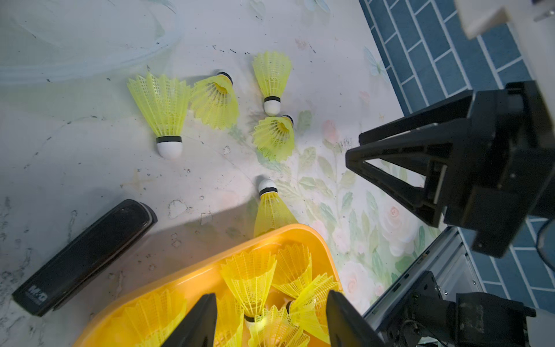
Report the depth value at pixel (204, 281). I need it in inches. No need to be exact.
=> 9 inches
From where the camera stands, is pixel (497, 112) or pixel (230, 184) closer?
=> pixel (497, 112)
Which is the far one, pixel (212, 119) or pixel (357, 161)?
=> pixel (212, 119)
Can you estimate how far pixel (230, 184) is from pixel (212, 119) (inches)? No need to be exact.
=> 3 inches
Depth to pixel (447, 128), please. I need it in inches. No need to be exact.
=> 4 inches
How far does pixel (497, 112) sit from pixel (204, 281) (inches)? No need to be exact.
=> 11 inches
